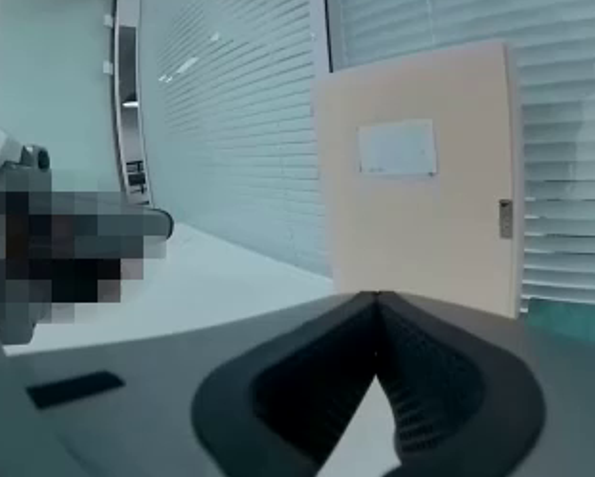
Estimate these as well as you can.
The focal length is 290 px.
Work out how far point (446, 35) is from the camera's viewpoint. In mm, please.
256 millimeters
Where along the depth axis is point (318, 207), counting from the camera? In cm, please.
51.5 centimeters
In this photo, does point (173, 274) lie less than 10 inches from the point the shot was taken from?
no
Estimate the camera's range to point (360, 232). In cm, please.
34.2 centimeters
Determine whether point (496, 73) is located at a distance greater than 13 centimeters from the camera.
yes
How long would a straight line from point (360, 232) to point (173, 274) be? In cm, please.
45.6 centimeters
